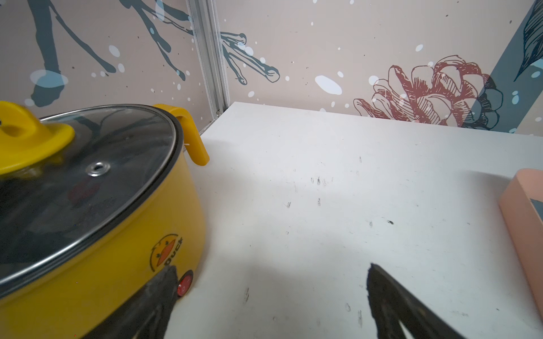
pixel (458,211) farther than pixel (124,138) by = 3.6 inches.
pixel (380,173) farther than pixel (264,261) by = 3.5 inches.
